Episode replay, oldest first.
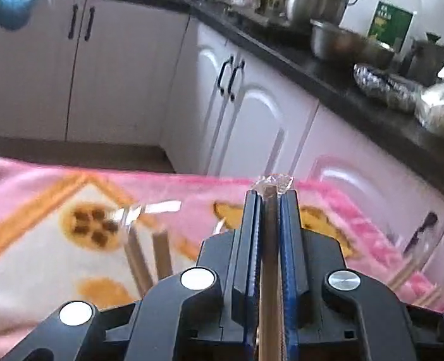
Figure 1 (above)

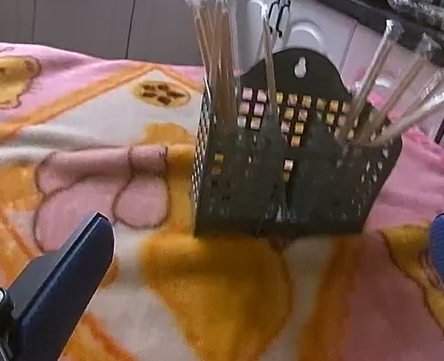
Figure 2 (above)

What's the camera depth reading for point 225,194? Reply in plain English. In camera coordinates, point 225,194 has a depth of 1.1 feet.
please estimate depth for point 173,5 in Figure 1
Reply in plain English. The camera depth at point 173,5 in Figure 1 is 4.5 feet.
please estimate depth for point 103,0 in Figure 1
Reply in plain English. The z-distance from the camera to point 103,0 in Figure 1 is 4.1 feet.
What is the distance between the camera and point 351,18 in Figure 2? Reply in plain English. The range from the camera to point 351,18 in Figure 2 is 2.8 feet.
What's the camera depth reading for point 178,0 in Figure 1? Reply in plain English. The camera depth at point 178,0 in Figure 1 is 4.5 feet.
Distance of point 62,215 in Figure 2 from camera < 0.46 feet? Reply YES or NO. NO.
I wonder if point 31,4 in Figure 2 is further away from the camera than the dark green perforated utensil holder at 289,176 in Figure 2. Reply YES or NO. YES.
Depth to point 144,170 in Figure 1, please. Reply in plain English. Measured from the camera, point 144,170 in Figure 1 is 5.1 feet away.
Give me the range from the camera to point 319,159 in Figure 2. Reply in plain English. The range from the camera to point 319,159 in Figure 2 is 1.1 feet.
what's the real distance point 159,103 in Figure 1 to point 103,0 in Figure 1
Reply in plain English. Point 159,103 in Figure 1 and point 103,0 in Figure 1 sit about 1.6 feet from each other.
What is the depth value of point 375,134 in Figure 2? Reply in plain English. The camera depth at point 375,134 in Figure 2 is 1.2 feet.
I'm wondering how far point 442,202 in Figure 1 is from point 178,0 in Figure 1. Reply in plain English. The estimated distance from point 442,202 in Figure 1 to point 178,0 in Figure 1 is 4.0 feet.
